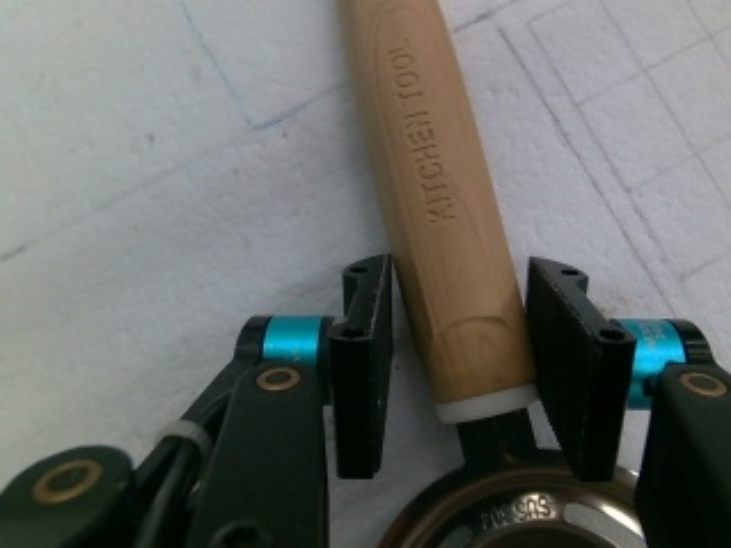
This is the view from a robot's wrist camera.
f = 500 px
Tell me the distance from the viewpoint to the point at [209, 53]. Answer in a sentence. The depth of the point at [209, 53] is 4.7 inches.
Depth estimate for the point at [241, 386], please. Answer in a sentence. From where the picture was taken, the point at [241, 386] is about 2.7 inches away.
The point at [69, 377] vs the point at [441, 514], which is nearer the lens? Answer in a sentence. Comparing the point at [69, 377] with the point at [441, 514], the nearer to the camera is the point at [441, 514].
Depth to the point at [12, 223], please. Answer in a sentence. From the viewpoint of this photo, the point at [12, 223] is 4.6 inches away.
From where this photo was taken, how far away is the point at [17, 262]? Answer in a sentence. The point at [17, 262] is at a depth of 4.5 inches.
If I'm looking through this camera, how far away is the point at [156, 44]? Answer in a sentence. In this image, the depth of the point at [156, 44] is roughly 4.7 inches.
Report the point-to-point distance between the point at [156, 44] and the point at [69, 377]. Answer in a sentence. The estimated distance from the point at [69, 377] to the point at [156, 44] is 3.0 inches.
